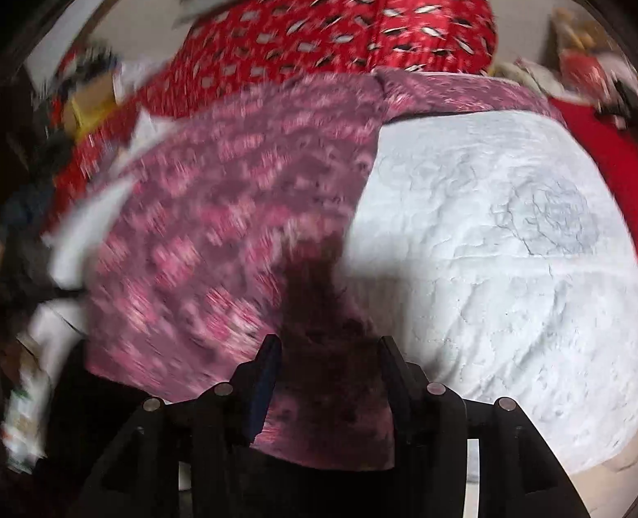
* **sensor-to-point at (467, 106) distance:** 0.24 metres
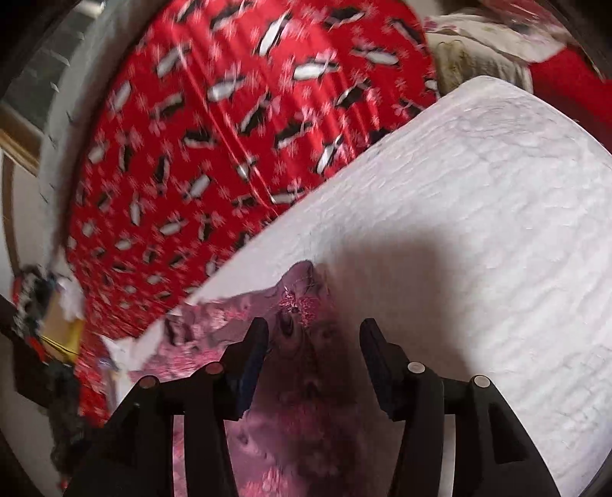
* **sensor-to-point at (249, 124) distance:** 0.23 metres
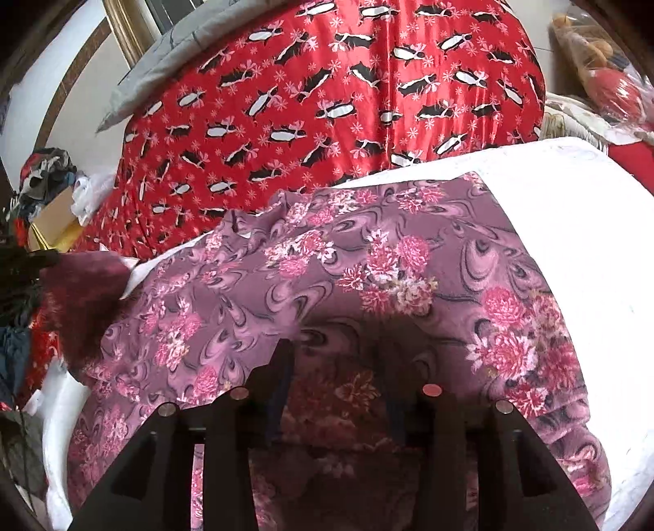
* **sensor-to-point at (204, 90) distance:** 0.26 metres
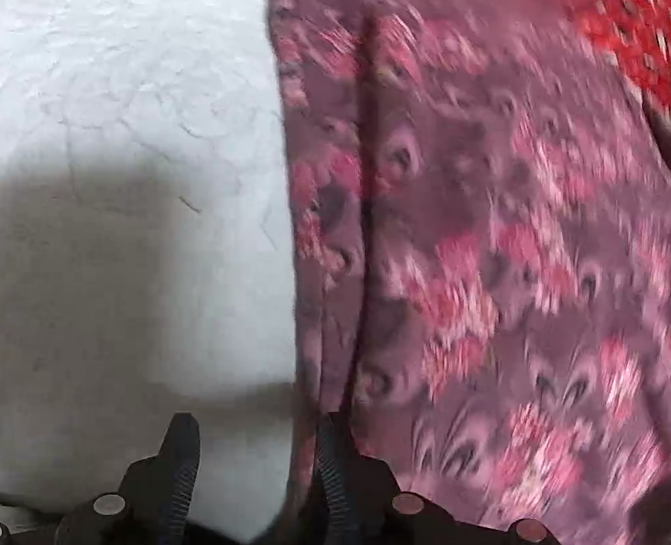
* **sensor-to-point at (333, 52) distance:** 0.18 metres
